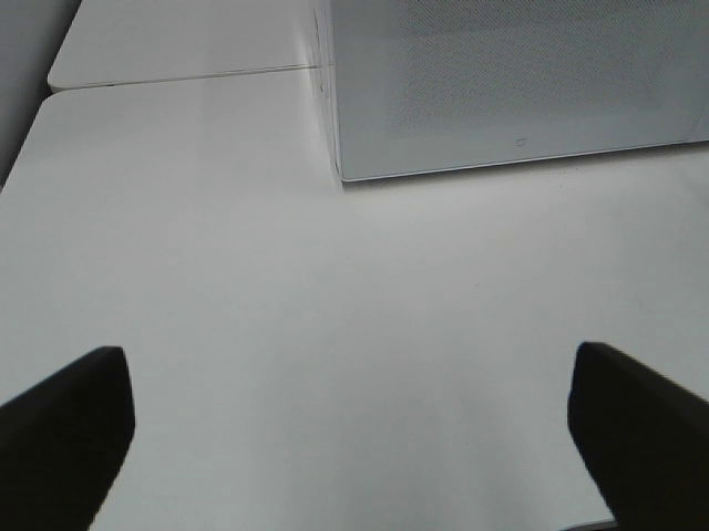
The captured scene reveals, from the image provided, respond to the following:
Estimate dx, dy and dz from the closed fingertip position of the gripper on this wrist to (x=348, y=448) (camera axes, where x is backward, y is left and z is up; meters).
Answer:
(-0.232, 0.003, -0.102)

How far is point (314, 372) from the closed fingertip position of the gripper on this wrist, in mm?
277

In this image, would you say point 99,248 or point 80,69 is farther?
point 80,69

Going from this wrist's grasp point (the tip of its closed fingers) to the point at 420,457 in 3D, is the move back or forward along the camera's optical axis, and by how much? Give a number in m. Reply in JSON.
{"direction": "forward", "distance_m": 0.226}

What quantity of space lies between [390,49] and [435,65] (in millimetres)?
41

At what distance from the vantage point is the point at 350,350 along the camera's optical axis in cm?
39.9

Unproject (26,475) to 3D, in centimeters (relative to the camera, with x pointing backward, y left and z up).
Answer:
(-8.4, 5.0, -3.6)

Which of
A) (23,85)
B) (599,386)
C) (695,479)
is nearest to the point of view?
(695,479)

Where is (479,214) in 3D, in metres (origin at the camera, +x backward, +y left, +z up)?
(-0.475, -0.110, 0.024)

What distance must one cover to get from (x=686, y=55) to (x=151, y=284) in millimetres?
460

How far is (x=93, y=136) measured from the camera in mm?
588

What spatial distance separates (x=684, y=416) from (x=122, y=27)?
80.9 cm

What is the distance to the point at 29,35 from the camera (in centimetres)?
65.4

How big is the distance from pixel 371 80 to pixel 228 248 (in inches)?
7.36

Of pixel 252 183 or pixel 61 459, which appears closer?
pixel 61 459

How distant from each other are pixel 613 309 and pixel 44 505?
0.398 metres

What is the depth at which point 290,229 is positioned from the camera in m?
0.481

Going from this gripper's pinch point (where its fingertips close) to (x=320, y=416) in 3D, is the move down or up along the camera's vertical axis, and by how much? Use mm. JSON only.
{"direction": "down", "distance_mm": 86}

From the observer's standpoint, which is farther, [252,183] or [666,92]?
[252,183]

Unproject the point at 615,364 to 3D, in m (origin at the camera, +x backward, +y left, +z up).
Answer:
(-0.106, -0.050, -0.024)

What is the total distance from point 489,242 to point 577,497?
19.8 centimetres

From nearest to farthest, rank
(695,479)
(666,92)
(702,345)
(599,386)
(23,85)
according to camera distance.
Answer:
(695,479) < (599,386) < (702,345) < (666,92) < (23,85)

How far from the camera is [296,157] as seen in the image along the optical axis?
0.544m

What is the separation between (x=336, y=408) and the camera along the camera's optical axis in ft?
1.218

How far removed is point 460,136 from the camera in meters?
0.463

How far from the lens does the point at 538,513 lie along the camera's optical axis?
32.2cm

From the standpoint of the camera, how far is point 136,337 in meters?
0.419
